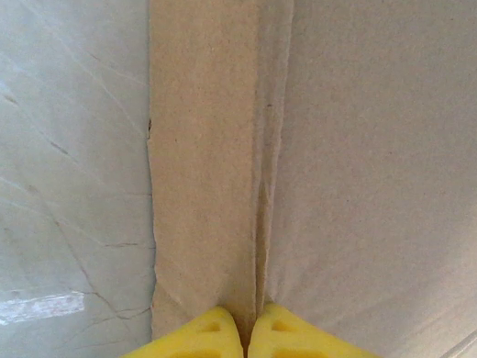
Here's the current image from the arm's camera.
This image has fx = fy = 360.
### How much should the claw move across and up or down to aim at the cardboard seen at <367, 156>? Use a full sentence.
To center the cardboard seen at <367, 156> on the tool axis, the gripper moves 5.4 cm to the right and 1.8 cm up.

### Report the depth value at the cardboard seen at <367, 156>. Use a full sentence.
As far as I can tell, the cardboard seen at <367, 156> is 15.8 cm from the camera.

